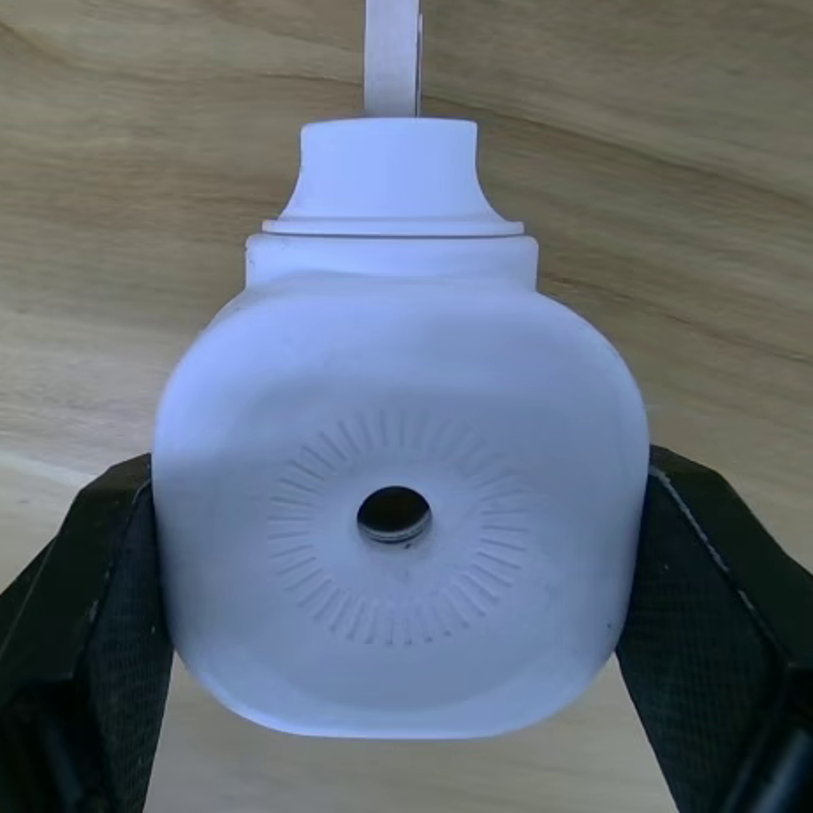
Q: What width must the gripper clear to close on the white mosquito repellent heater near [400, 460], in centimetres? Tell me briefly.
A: I'd estimate 5.0 cm.
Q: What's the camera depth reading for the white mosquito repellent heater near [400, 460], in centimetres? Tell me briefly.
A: Its depth is about 7.8 cm.
